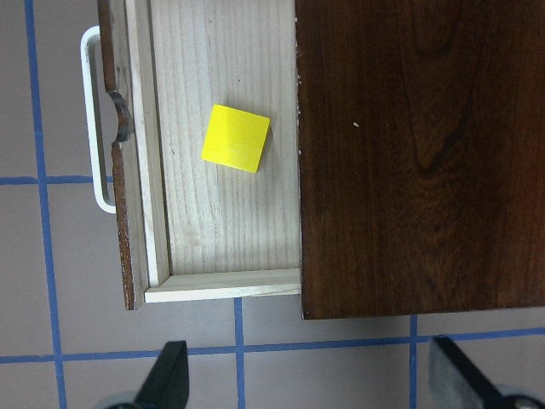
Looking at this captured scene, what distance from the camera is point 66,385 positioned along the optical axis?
0.537m

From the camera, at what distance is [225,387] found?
0.547 m

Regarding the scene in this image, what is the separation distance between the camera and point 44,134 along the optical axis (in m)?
0.499

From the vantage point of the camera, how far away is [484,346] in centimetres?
56.0

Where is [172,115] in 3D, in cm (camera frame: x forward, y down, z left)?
(38.6, -8.9, 10.0)

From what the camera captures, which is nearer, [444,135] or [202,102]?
[444,135]

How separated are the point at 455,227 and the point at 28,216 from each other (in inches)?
19.72

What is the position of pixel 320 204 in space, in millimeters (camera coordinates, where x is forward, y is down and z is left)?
(309, -1, -36)

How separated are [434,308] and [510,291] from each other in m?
0.066

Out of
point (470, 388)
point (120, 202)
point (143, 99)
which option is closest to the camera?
point (470, 388)

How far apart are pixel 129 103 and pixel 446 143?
0.263 metres

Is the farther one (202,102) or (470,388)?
(202,102)

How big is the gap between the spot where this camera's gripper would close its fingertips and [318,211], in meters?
0.160

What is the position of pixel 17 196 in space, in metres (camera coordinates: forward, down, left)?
(0.506, -0.012, 0.330)

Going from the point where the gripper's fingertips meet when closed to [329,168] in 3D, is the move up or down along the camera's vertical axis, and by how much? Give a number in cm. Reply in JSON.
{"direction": "up", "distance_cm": 8.7}

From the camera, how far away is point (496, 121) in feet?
1.020

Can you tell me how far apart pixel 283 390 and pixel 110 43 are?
47.6 cm

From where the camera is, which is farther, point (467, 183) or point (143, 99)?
point (143, 99)

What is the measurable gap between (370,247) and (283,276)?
0.318ft

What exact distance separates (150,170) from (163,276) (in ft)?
0.333

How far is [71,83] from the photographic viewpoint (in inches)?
19.46

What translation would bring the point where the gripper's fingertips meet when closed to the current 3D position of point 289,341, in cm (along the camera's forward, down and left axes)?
(38.5, 12.9, -0.7)

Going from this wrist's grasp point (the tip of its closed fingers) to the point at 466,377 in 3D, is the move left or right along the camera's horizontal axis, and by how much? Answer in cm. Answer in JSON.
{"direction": "right", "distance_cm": 4.4}

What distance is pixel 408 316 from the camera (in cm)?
54.9

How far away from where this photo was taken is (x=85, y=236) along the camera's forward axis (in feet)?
1.690

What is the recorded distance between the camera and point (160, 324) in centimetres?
53.5

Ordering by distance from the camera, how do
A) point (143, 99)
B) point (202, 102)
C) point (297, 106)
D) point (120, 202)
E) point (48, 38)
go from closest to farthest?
point (297, 106) < point (120, 202) < point (143, 99) < point (202, 102) < point (48, 38)
